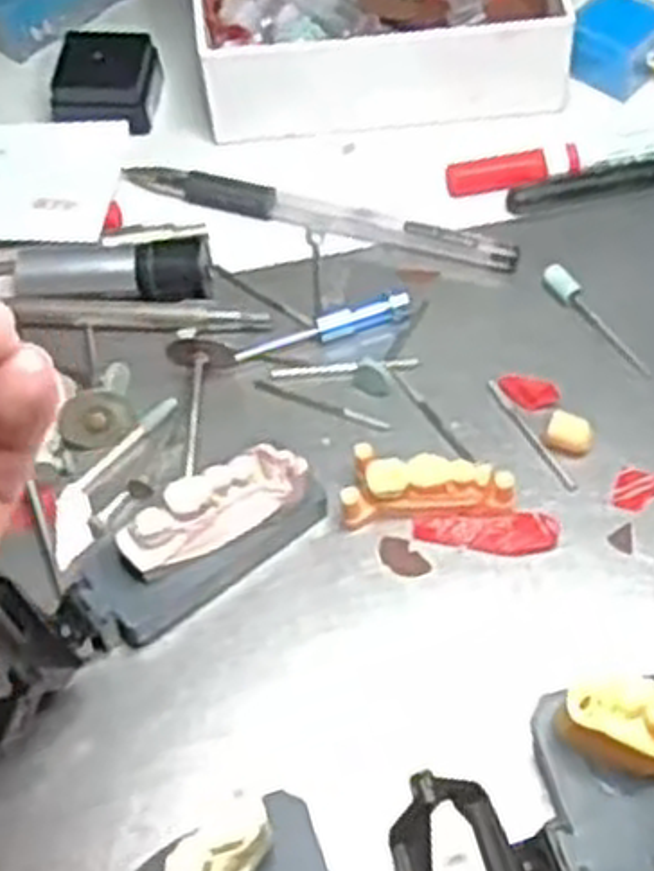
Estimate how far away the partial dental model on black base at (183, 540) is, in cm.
33.4
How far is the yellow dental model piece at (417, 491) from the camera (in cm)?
34.9
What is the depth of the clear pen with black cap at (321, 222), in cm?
41.9
